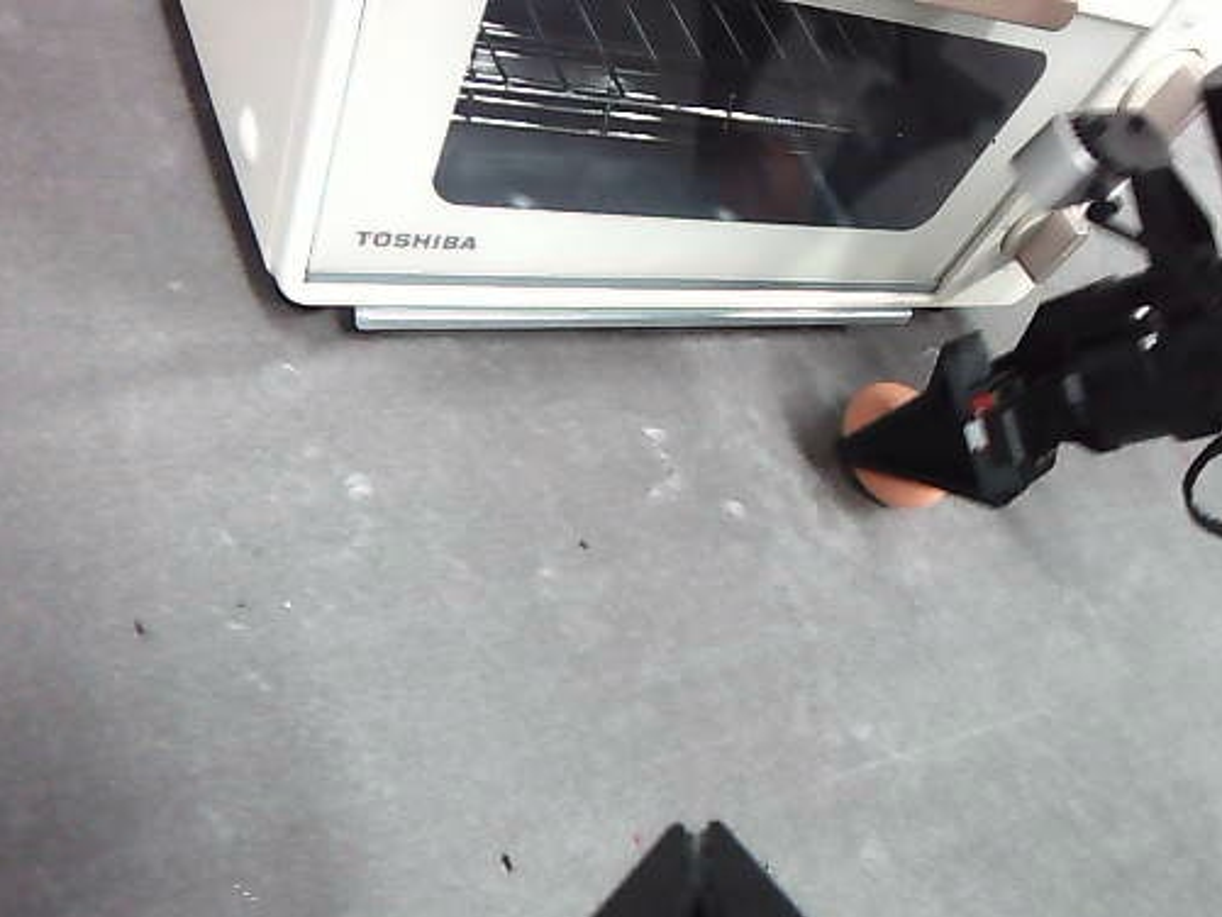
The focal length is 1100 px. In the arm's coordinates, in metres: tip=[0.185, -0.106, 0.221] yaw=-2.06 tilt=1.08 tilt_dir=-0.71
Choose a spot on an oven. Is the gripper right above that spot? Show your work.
Oven: at (635, 147)
Spot straight below the gripper: below the image
Error right in the image ≈ 0.011 m
Error up in the image ≈ 0.294 m
Image right, in the arm's axes = (cos(yaw), sin(yaw)) = (cos(-2.06), sin(-2.06)) = (-0.470, -0.883)
Image up, in the arm's axes = (-sin(yaw), cos(yaw)) = (0.883, -0.470)
Move = error right · image right + error up · image up = 0.011 · (-0.470, -0.883) + 0.294 · (0.883, -0.470) = (0.254, -0.148) m
Goal = tip + move = (0.185, -0.106) + (0.254, -0.148) = (0.439, -0.254) m
Distance to move = √(0.254² + (-0.148)²) = 0.294 m
Lined up (within 0.02 m)? 0.294 ≥ 0.02, so no
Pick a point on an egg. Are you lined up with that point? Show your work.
Egg: at (881, 403)
Spot straight below the gripper: below the image
Error right in the image ≈ 0.148 m
Error up in the image ≈ 0.302 m
Image right, in the arm's axes = (cos(yaw), sin(yaw)) = (cos(-2.06), sin(-2.06)) = (-0.470, -0.883)
Image up, in the arm's axes = (-sin(yaw), cos(yaw)) = (0.883, -0.470)
Move = error right · image right + error up · image up = 0.148 · (-0.470, -0.883) + 0.302 · (0.883, -0.470) = (0.197, -0.273) m
Goal = tip + move = (0.185, -0.106) + (0.197, -0.273) = (0.382, -0.379) m
Distance to move = √(0.197² + (-0.273)²) = 0.337 m
Lined up (within 0.02 m)? 0.337 ≥ 0.02, so no
